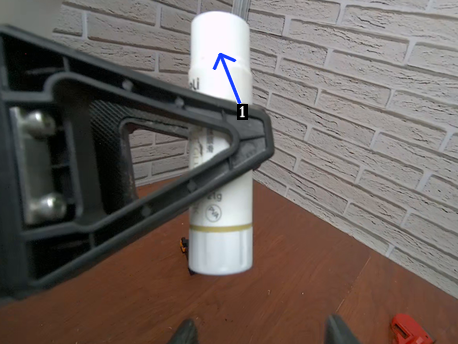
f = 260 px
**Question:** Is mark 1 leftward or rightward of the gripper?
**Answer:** Left, that's it.

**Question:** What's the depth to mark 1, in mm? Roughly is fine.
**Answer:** I'd say 96 mm.

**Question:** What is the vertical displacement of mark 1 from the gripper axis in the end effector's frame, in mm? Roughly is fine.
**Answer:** Estimate: 83 mm up.

